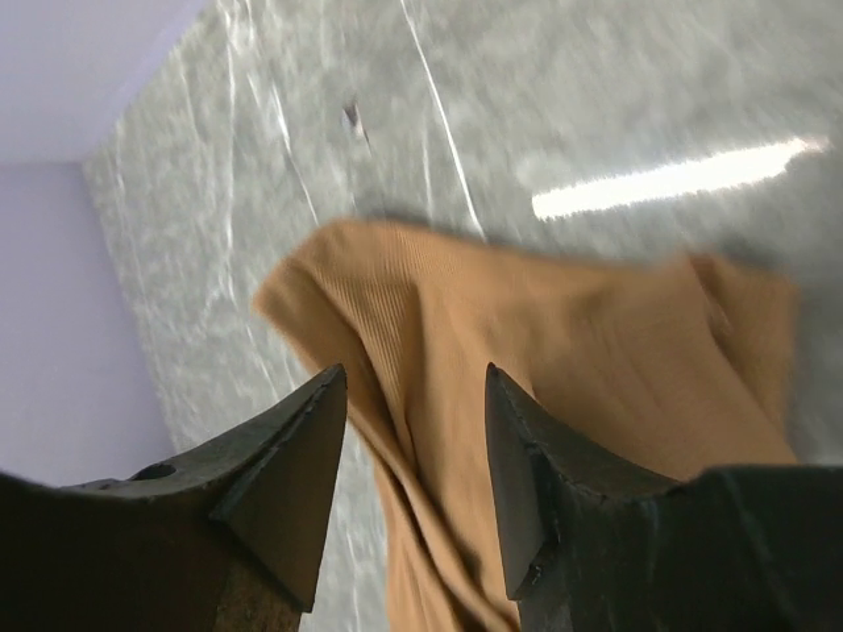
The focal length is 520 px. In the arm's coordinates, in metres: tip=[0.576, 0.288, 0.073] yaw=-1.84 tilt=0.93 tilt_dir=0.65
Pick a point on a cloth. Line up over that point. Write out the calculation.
Cloth: at (663, 361)
Going straight down, the gripper lands at: (510, 337)
Error right in the picture: about 0.052 m
Error up in the picture: about 0.010 m (as if seen from straight overhead; perspective puts the point's pixel below the landing spot)
Picture right, in the arm's axes = (cos(yaw), sin(yaw)) = (cos(-1.84), sin(-1.84)) = (-0.266, -0.964)
Picture up, in the arm's axes = (-sin(yaw), cos(yaw)) = (0.964, -0.266)
Move = error right * picture right + error up * picture up = 0.052 * (-0.266, -0.964) + 0.010 * (0.964, -0.266) = (-0.004, -0.053) m
New position = tip + move = (0.576, 0.288) + (-0.004, -0.053) = (0.572, 0.235) m
Distance to move = sqrt((-0.004)^2 + (-0.053)^2) = 0.053 m
Lined up before the move (within 0.02 m)? 0.053 >= 0.02, so no
